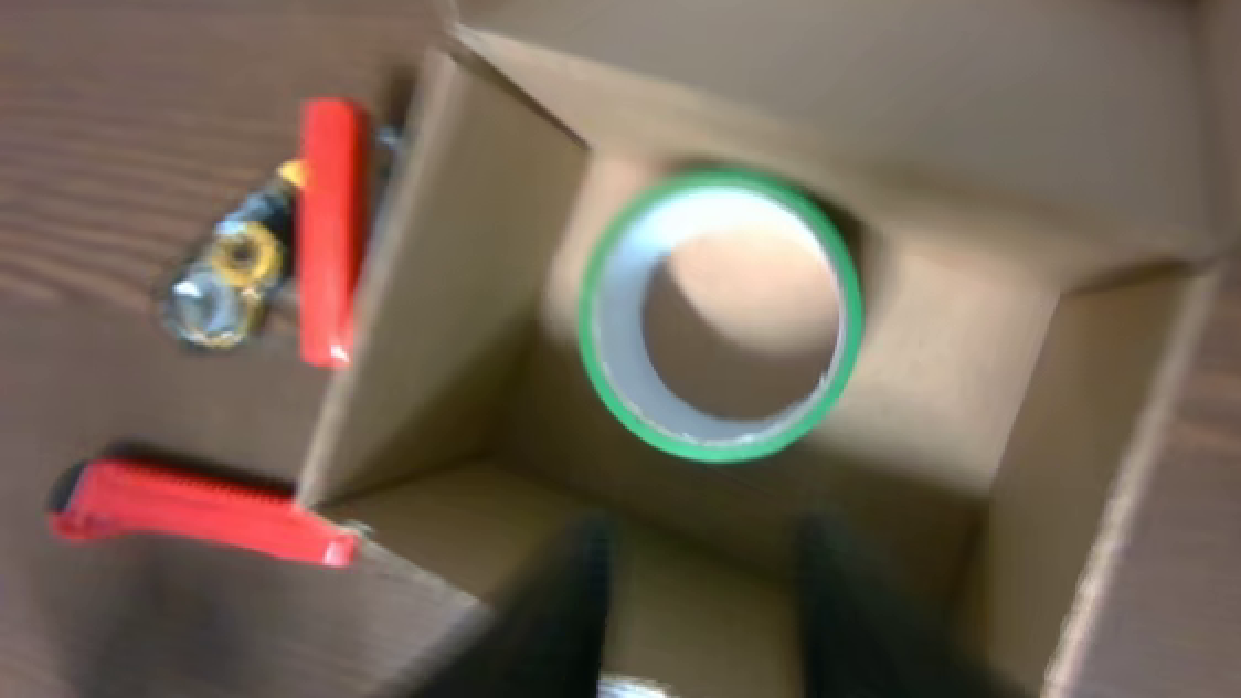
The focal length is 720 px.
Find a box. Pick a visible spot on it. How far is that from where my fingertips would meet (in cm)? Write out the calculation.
Where the fingertips would meet: at (698, 560), depth ≈ 9.5 cm
Box: at (1047, 120), depth ≈ 17.2 cm
Forward = object depth − fingertip depth = 17.2 − 9.5 = 7.7 cm
Right of the fingertips ≈ 8.4 cm
Down from the fingertips ≈ -7.7 cm
Straight-line distance = √(forward² + right² + down²) = √(7.7² + 8.4² + (-7.7)²) = 13.8 cm
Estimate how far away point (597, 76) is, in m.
0.182
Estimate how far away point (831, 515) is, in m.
0.258
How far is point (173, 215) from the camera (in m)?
0.326
